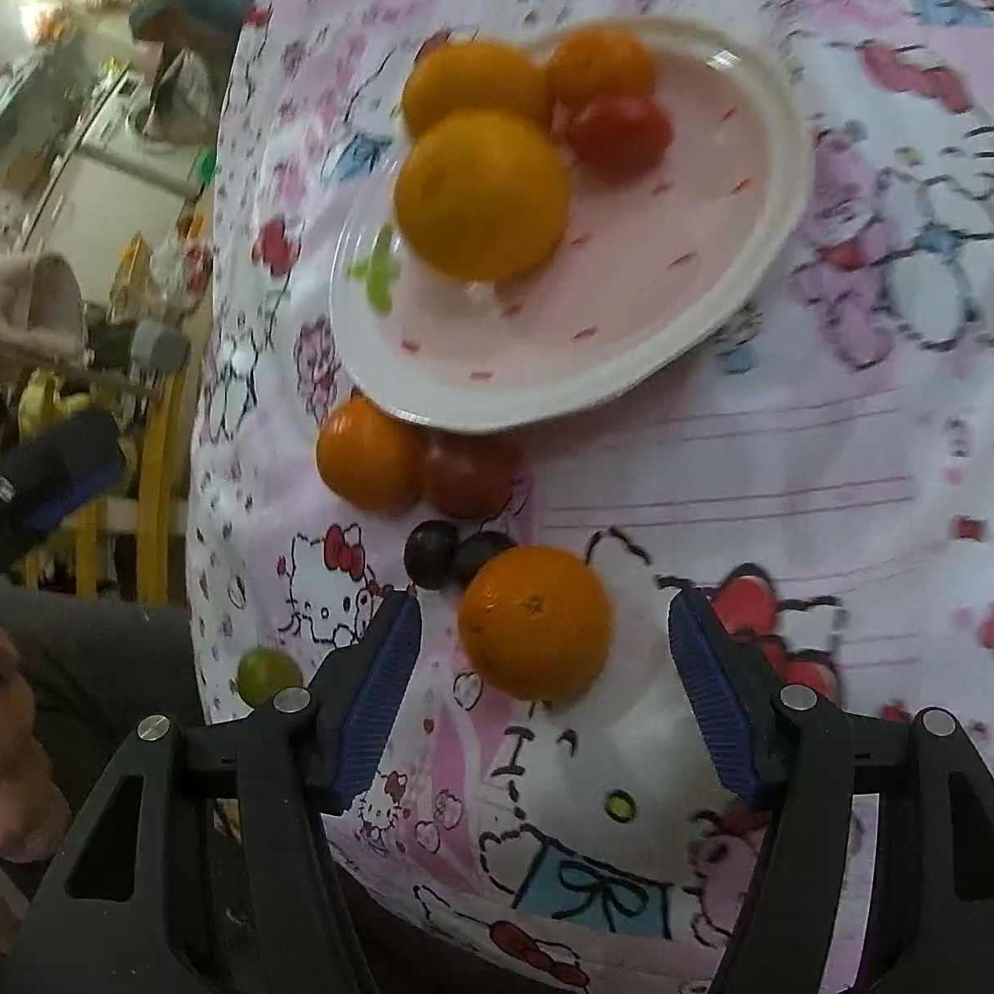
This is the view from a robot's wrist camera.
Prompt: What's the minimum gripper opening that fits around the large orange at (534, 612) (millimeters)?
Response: 41 mm

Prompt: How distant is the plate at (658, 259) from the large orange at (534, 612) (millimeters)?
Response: 116 mm

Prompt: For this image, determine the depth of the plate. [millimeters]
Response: 154 mm

